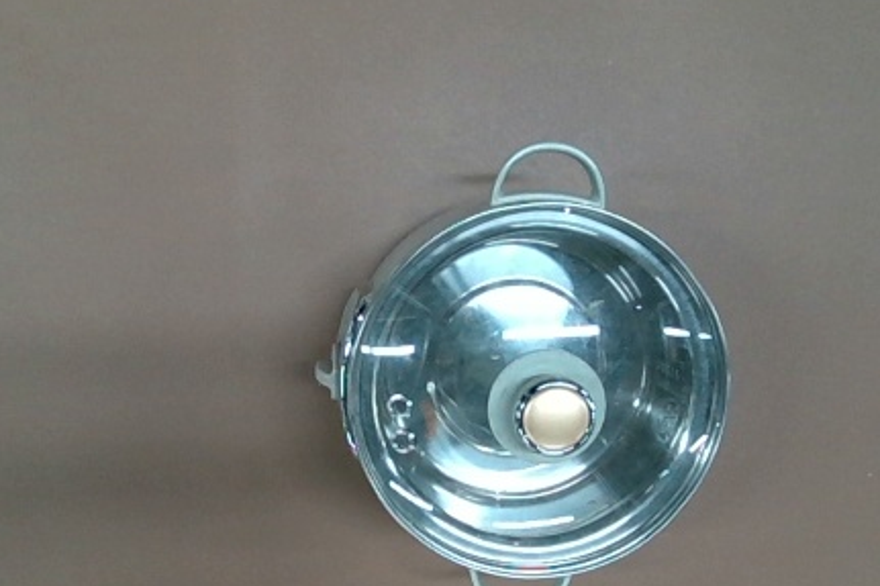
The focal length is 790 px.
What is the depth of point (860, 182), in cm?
61.0
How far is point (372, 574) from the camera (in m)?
0.648
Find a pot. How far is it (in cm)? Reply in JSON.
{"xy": [531, 401], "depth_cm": 45.1}
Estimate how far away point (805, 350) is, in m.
0.632
